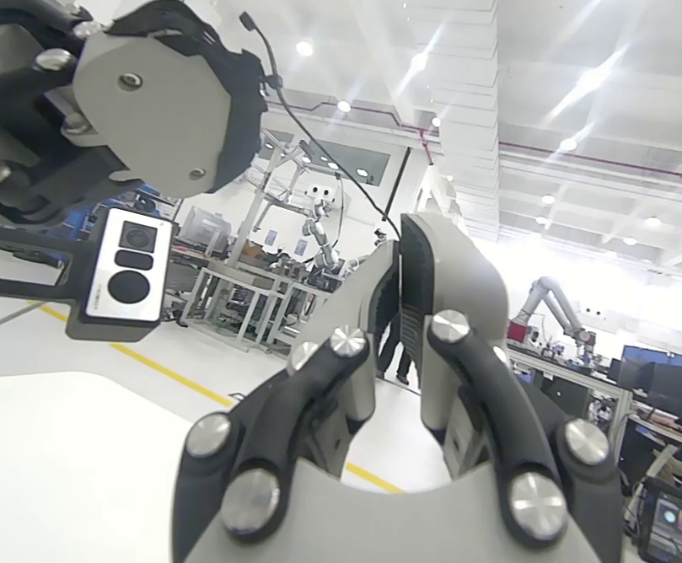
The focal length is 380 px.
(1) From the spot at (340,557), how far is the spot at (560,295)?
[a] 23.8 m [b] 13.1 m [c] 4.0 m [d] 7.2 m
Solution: c
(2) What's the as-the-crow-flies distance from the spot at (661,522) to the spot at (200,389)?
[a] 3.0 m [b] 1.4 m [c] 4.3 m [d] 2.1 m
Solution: a
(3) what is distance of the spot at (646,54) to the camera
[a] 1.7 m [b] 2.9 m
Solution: b
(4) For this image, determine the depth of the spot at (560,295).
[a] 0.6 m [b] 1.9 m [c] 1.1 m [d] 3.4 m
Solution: d
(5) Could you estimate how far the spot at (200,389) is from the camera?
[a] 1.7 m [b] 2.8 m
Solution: b
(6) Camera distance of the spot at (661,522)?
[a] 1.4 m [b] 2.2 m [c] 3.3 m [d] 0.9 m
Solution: b
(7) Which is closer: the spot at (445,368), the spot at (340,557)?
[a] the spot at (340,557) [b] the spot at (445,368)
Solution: a
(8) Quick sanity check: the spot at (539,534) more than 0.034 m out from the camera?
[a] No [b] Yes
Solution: b
